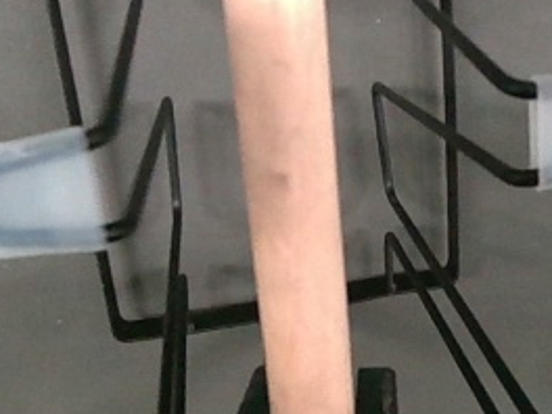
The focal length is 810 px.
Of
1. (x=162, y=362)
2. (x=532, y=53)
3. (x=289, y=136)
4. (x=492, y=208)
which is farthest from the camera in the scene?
(x=162, y=362)

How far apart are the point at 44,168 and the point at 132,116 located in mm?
173

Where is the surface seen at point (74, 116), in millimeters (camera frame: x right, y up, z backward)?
(-72, 33, -302)

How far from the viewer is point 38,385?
0.35 meters

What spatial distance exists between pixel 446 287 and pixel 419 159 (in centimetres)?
5.5

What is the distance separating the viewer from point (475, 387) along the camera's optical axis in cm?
33.6

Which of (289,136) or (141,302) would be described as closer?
(289,136)

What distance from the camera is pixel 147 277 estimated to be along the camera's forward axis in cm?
33.2

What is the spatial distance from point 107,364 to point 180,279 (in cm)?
5.2

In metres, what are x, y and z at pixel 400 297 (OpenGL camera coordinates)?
(0.052, -0.038, -0.338)

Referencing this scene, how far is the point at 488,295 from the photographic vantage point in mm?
340

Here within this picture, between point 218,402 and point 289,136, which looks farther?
point 218,402

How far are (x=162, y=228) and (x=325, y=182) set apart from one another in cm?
21.4

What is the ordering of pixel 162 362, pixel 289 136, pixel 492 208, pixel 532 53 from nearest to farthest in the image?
1. pixel 289 136
2. pixel 532 53
3. pixel 492 208
4. pixel 162 362

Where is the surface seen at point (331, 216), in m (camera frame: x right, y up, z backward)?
(0.008, -0.001, -0.119)

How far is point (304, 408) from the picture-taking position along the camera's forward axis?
12.9 centimetres

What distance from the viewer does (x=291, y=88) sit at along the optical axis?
11.0 centimetres

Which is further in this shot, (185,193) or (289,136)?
(185,193)

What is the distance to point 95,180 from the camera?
138mm

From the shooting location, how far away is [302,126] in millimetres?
112

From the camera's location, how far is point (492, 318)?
344 millimetres

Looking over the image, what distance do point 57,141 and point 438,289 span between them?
0.23m
